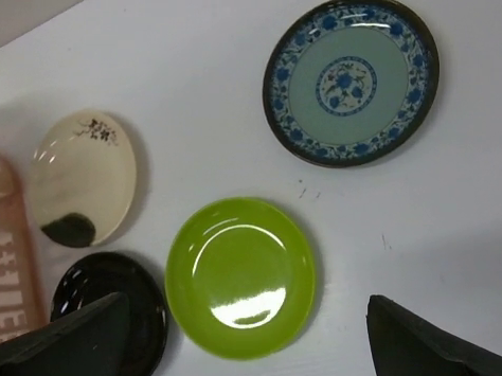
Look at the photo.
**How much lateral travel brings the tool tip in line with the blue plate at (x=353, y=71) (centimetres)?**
Right 8.5 cm

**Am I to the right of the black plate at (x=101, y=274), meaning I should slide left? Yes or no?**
Yes

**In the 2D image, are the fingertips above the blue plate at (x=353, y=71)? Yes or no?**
No

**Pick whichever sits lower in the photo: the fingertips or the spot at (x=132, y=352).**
The spot at (x=132, y=352)

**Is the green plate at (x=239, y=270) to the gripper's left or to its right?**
Left

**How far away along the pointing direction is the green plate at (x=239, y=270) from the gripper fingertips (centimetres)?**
16.0 cm

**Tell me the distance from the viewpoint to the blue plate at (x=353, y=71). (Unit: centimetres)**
36.9 cm

